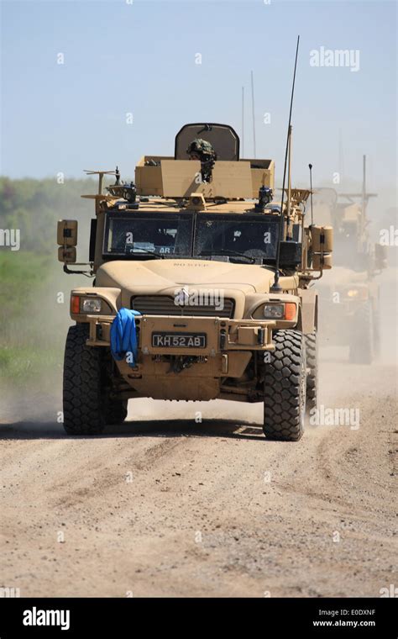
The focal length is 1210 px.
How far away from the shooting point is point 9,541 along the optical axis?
22.7 feet

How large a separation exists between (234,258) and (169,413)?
308 cm

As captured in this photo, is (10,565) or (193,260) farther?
(193,260)

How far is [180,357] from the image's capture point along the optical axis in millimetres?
10914

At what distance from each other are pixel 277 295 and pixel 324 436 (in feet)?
5.40

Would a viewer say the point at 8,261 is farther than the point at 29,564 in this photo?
Yes

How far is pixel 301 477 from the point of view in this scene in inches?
366

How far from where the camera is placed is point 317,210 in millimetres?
24109

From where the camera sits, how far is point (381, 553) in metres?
6.86

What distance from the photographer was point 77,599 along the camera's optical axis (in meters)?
5.75

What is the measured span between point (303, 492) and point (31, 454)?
8.34 feet

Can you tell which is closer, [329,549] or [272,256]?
[329,549]

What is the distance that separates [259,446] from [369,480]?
4.83 ft

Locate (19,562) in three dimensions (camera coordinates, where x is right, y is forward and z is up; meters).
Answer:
(-0.95, 6.42, -1.29)

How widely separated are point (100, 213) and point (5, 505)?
198 inches

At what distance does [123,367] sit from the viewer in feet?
36.1

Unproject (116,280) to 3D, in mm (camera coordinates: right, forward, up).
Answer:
(-769, 11281, 363)

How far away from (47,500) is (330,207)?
56.4ft

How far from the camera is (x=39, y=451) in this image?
401 inches

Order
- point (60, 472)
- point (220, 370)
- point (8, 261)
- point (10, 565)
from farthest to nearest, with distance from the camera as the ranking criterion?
point (8, 261)
point (220, 370)
point (60, 472)
point (10, 565)

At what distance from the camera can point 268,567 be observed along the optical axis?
641 cm

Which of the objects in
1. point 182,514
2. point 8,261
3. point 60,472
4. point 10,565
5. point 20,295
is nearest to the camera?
point 10,565

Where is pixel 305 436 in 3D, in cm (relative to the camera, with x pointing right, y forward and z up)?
(103, 1172, -113)
